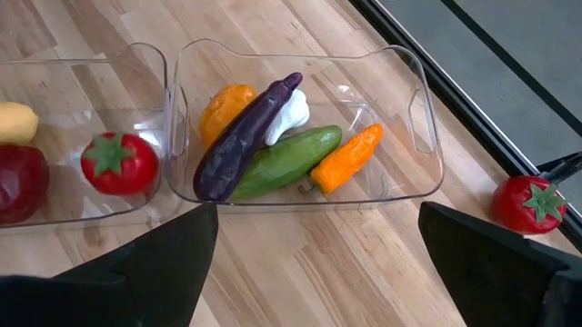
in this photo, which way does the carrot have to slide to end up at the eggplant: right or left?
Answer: Left.
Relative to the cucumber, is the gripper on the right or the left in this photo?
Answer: Right.
